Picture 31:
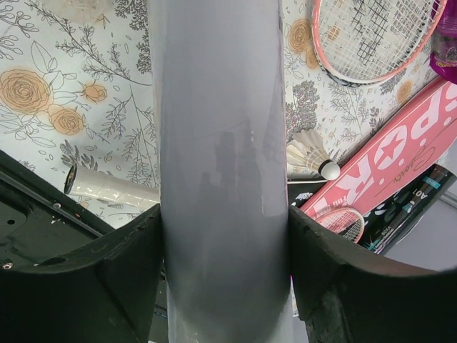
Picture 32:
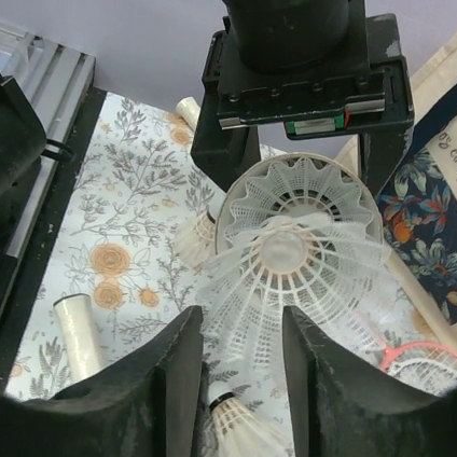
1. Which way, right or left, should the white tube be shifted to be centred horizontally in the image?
right
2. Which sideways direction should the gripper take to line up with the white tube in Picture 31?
left
